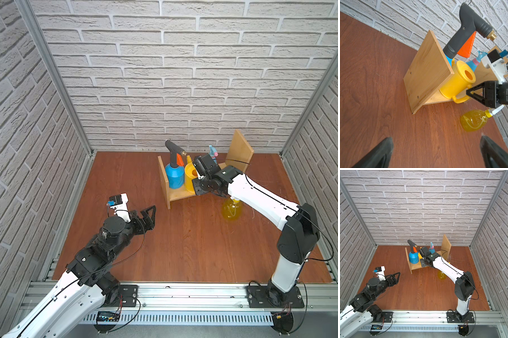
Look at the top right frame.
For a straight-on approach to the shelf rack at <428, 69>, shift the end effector 0.025m left and 0.007m up.
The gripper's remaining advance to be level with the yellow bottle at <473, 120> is 0.255m.
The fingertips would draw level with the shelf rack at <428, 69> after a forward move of 0.197m.
